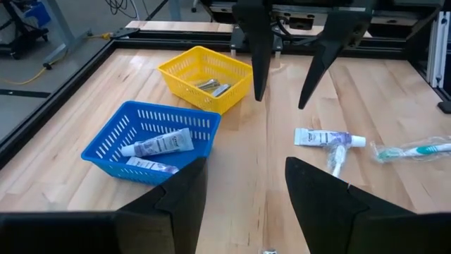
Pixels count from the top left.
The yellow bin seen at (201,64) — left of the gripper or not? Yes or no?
yes
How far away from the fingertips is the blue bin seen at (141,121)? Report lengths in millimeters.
294 millimeters
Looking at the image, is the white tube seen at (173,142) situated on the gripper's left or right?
left
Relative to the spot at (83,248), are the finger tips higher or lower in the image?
higher
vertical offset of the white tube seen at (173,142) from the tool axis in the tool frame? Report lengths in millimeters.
down 77 millimeters
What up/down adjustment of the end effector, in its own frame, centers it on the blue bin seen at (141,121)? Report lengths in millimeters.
down 56 millimeters
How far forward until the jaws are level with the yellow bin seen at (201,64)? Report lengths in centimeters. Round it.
40 centimeters
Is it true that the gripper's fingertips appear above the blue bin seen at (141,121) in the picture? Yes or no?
no
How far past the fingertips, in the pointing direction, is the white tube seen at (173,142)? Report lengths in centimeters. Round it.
21 centimeters
